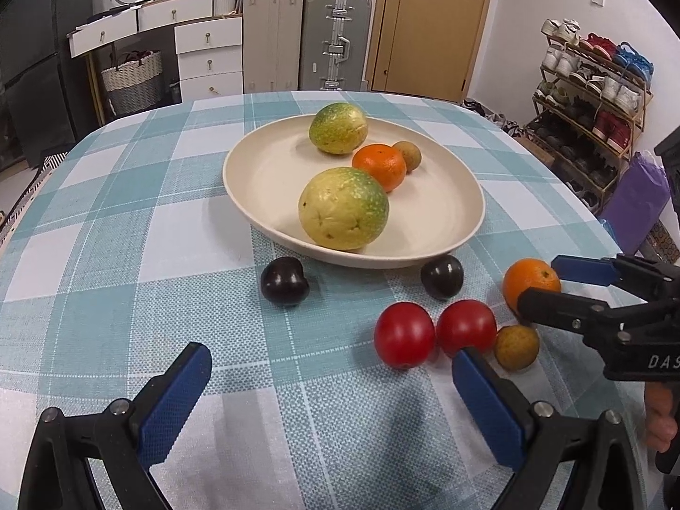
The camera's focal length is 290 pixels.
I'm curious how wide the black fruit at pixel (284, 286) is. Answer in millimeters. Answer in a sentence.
Edge to edge, the black fruit at pixel (284, 286) spans 25 mm.

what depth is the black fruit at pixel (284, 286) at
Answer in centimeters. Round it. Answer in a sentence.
The black fruit at pixel (284, 286) sits 15 cm from the camera.

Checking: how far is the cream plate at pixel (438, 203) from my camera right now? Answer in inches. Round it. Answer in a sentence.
Measured from the camera, the cream plate at pixel (438, 203) is 9 in away.

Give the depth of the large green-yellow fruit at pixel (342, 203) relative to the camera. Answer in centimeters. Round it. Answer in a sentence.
The depth of the large green-yellow fruit at pixel (342, 203) is 16 cm.

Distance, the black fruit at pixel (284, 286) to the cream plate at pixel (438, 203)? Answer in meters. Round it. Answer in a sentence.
The 3D distance between the black fruit at pixel (284, 286) and the cream plate at pixel (438, 203) comes to 0.16 m.

